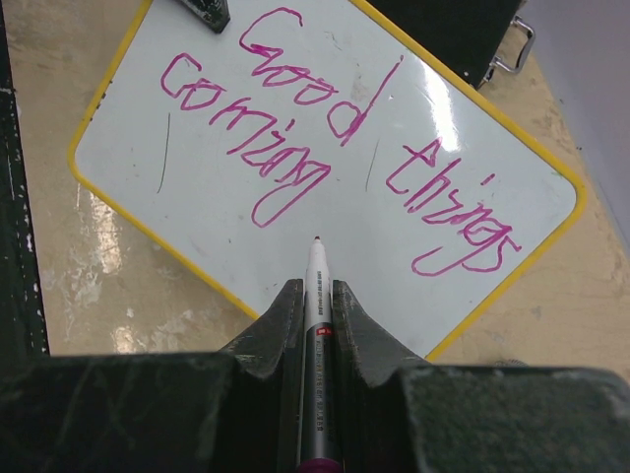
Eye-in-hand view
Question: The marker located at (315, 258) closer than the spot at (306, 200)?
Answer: Yep.

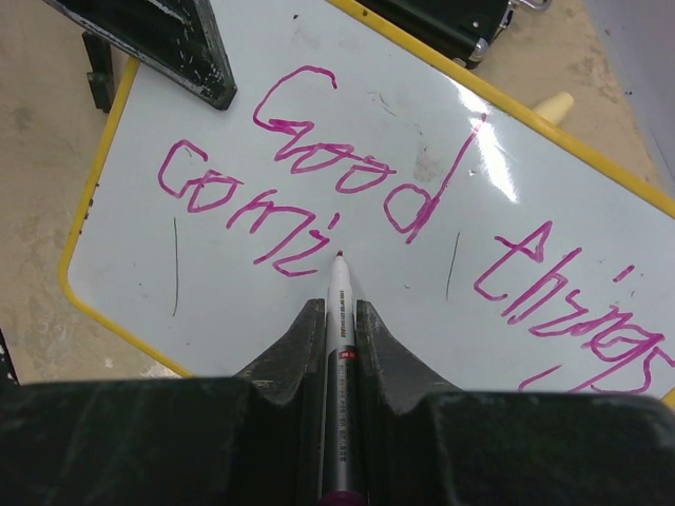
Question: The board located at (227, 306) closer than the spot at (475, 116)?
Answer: Nope.

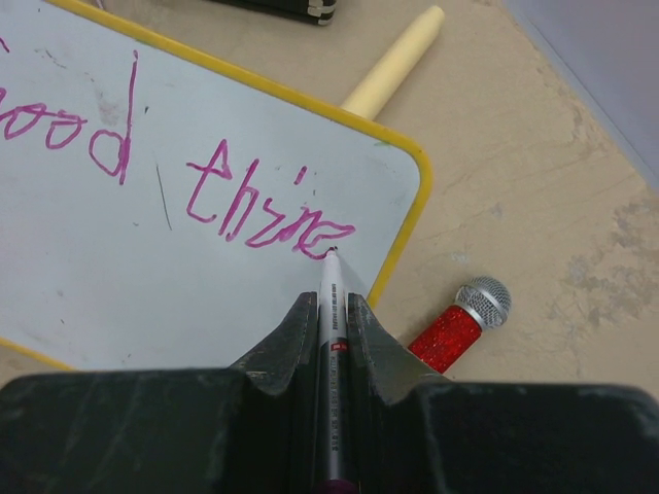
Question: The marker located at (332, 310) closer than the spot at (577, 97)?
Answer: Yep.

